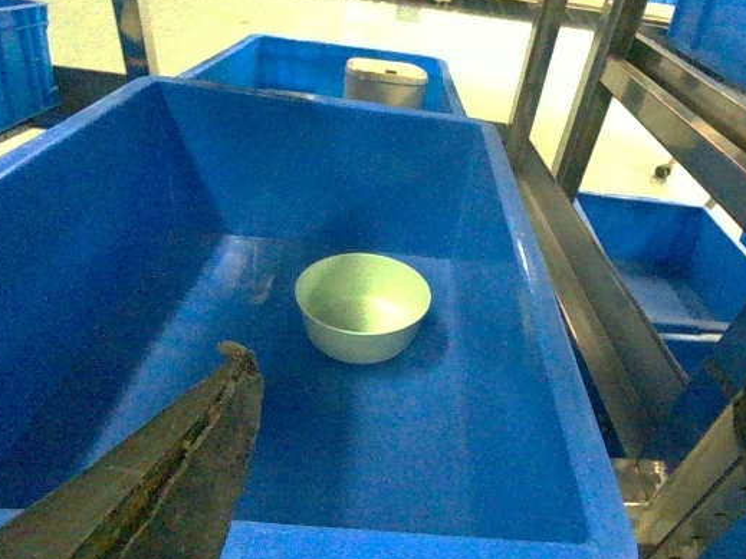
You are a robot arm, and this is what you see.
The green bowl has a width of 11.5 cm.
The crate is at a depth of 28.7 cm.
